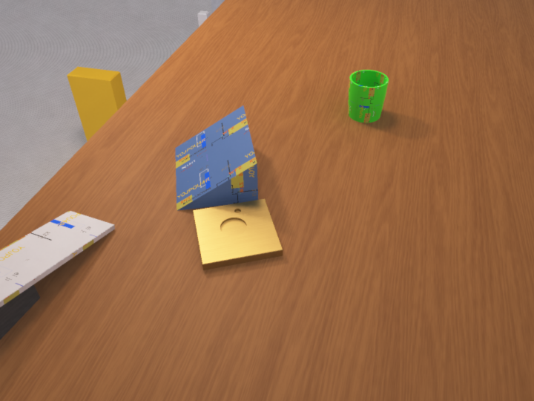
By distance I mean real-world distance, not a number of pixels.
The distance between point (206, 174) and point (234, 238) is 11.8 cm.
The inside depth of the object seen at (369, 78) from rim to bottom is 6.5 cm.
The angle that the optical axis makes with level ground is 41 deg.
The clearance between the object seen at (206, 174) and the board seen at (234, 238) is 0.9 cm.
